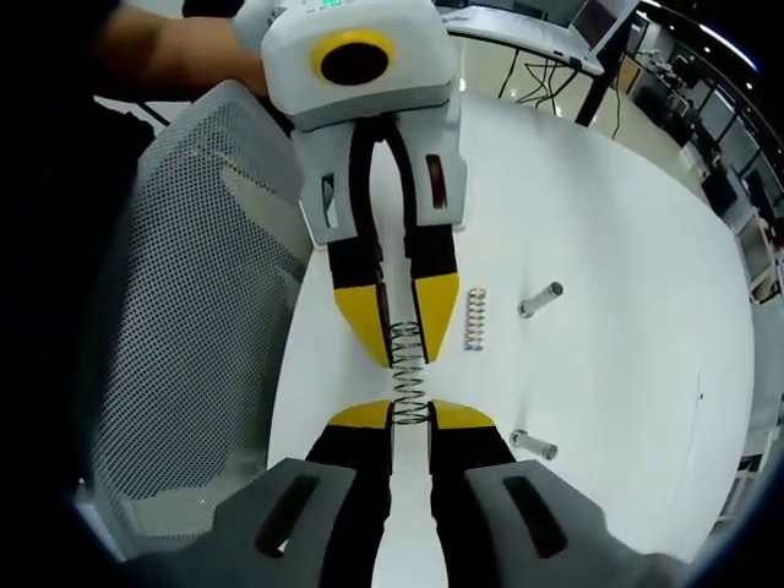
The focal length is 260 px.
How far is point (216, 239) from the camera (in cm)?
16.5
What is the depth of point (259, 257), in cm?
21.3
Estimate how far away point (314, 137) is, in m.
0.103
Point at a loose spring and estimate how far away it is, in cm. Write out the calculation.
Pixel: (477, 320)
Endpoints: (473, 351), (475, 288)
Apparent span = sqrt((475 - 473)**2 + (351 - 288)**2) = 63 px
True span ~ 5.5 cm
Distance = focal length * true span / apparent span = 260 * 5.5 / 63 = 22.7 cm
